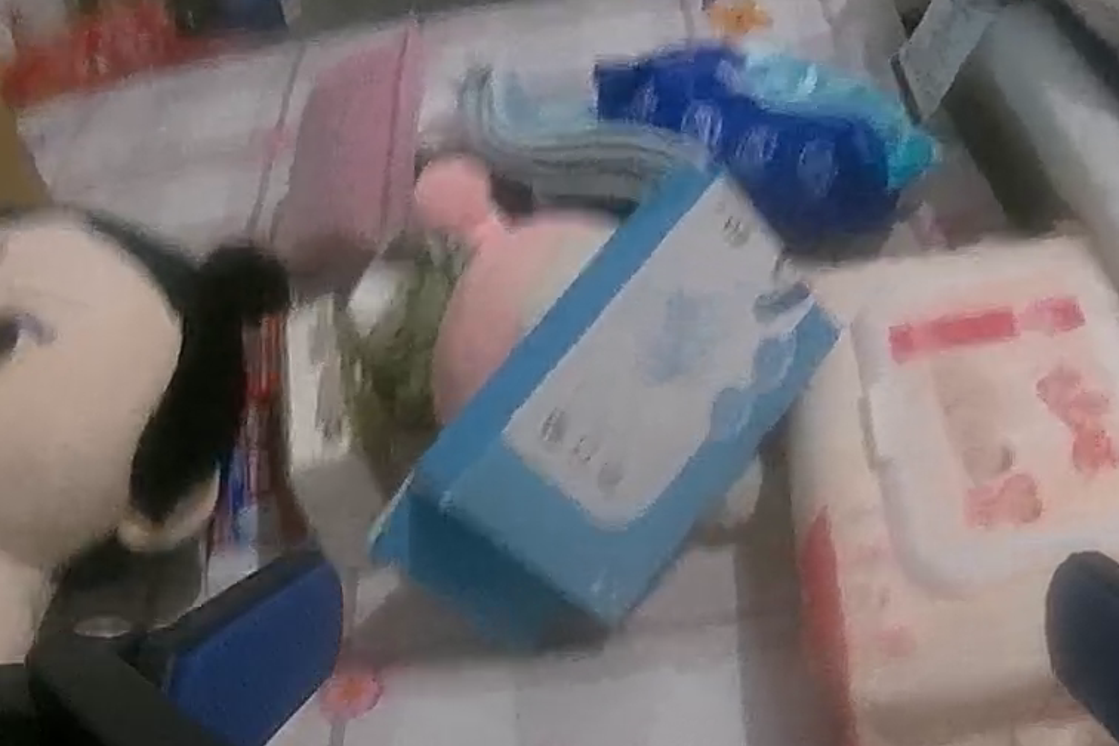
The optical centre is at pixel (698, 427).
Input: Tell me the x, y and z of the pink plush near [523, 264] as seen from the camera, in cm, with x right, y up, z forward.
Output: (-5.4, 1.5, 33.5)
